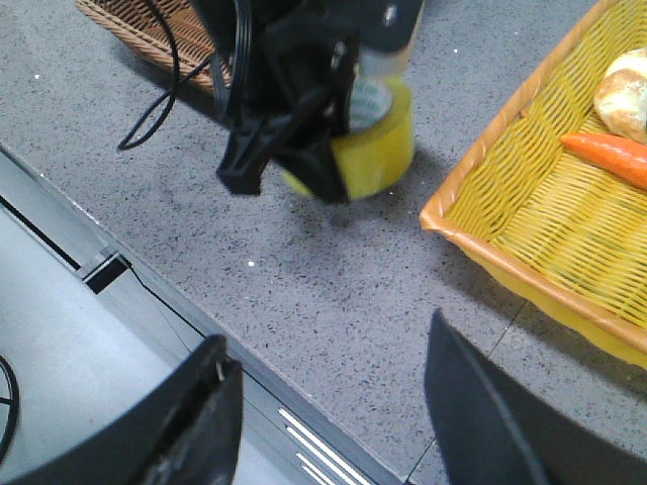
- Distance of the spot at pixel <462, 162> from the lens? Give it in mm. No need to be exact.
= 335
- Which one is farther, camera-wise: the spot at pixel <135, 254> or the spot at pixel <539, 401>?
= spot at pixel <135, 254>
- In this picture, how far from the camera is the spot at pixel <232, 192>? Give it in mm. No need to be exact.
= 281
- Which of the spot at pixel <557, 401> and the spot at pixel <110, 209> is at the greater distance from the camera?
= spot at pixel <110, 209>
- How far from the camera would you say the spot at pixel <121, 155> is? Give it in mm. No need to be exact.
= 455
